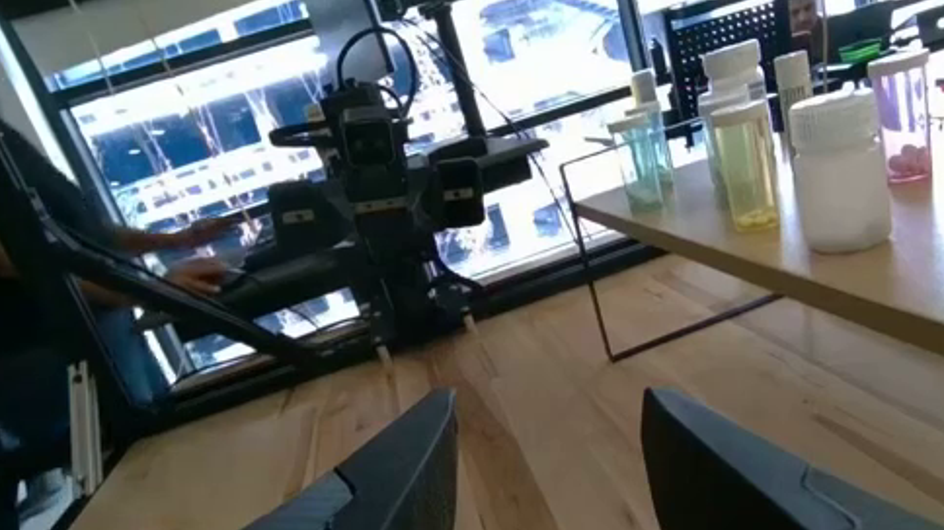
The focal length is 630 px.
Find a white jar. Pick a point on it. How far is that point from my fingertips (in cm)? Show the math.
Where the fingertips would meet: pixel (561, 412), depth: about 10.9 cm
White jar: pixel (841, 168), depth: about 25.0 cm
Forward = object depth - fingertip depth = 25.0 - 10.9 = 14.1 cm
Right of the fingertips: about 12.6 cm
Down from the fingertips: about -7.3 cm
Total distance = sqrt(forward^2 + right^2 + down^2) = sqrt(14.1^2 + 12.6^2 + (-7.3)^2) = 20.3 cm
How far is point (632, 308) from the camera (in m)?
0.670
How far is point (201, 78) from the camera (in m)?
2.455
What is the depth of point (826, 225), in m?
0.262
